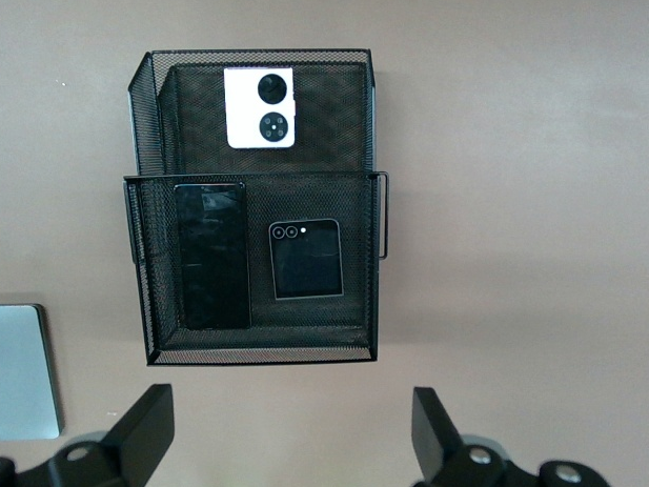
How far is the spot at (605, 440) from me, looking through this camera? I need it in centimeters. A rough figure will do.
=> Approximately 63 cm.
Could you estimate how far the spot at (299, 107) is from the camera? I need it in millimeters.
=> That's 522 mm.
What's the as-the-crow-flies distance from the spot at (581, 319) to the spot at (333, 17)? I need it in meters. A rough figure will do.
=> Straight line: 0.54 m.
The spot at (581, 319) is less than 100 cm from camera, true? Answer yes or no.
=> yes
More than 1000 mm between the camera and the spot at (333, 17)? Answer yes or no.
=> no
